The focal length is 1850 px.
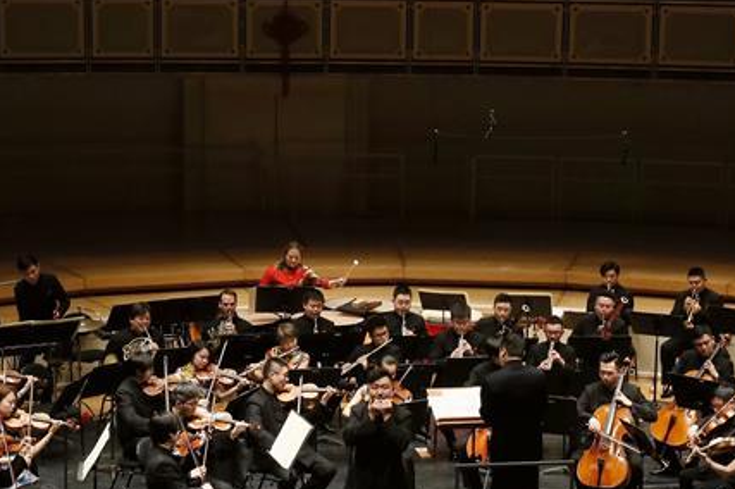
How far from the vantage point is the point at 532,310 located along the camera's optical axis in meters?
16.1

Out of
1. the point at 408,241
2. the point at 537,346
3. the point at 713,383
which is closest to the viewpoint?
the point at 713,383

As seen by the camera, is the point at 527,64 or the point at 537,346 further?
the point at 527,64

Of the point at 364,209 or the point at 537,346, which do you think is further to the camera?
the point at 364,209

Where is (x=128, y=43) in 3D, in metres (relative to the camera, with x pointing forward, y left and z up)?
(21.78, 2.80, 2.34)

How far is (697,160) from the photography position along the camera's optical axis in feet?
78.4

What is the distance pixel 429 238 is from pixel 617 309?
20.9ft

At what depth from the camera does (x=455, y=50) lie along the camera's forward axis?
22241mm

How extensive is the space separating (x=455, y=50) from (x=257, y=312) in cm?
659

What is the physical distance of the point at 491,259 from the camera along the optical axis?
21033 millimetres

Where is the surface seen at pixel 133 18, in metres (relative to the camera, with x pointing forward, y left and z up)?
(21.76, 2.73, 2.64)

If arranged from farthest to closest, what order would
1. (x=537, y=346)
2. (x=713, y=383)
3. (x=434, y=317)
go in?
1. (x=434, y=317)
2. (x=537, y=346)
3. (x=713, y=383)

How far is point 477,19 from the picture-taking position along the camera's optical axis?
22.1 meters

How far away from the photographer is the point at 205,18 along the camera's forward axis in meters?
22.0

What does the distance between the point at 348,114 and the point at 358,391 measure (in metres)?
11.0

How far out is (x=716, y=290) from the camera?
19760 mm

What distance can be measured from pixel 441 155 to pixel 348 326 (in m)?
9.08

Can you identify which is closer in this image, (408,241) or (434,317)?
(434,317)

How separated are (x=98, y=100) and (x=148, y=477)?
12361mm

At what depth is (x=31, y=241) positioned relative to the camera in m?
21.6

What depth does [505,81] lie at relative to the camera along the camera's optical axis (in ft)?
79.8

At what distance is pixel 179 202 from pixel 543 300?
8755 mm

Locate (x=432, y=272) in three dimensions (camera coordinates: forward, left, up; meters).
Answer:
(20.46, -0.72, -0.31)
